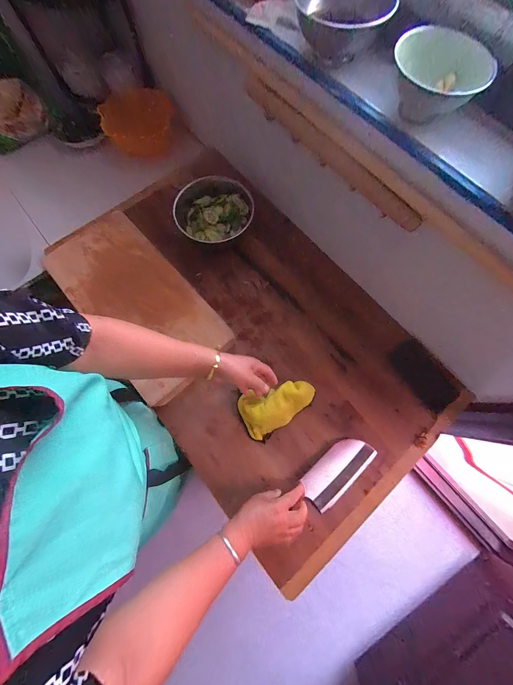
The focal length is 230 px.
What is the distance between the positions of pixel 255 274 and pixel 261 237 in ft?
0.357

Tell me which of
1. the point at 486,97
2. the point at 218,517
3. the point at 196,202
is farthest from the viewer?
the point at 196,202

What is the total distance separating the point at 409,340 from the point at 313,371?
0.863 ft

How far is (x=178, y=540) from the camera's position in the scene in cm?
44.8

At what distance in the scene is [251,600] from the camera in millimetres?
1216

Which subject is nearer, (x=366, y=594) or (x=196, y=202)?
(x=196, y=202)

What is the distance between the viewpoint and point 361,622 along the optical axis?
1.011m

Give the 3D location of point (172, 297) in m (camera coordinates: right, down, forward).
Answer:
(-0.198, -0.106, 0.546)

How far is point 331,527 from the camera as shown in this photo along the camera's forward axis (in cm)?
47.9

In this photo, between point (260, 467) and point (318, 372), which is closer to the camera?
point (260, 467)

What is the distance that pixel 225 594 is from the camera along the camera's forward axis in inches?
50.93

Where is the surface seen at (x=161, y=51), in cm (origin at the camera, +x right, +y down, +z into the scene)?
(-11.6, -35.6, 28.6)

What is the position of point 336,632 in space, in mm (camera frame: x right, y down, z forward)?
(346, 1255, 1013)

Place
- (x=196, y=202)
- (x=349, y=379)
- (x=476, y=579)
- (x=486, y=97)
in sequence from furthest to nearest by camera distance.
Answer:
1. (x=476, y=579)
2. (x=196, y=202)
3. (x=349, y=379)
4. (x=486, y=97)

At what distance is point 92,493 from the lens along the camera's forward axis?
19.7 centimetres

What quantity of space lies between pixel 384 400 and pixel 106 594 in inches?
22.01

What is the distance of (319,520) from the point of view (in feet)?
1.580

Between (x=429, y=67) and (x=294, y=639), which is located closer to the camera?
(x=429, y=67)

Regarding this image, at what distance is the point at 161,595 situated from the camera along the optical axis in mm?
312

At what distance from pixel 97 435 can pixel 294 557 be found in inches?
18.70

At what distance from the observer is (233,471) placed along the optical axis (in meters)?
0.511

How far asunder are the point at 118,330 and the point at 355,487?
1.800 ft

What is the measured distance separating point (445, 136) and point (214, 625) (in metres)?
2.129
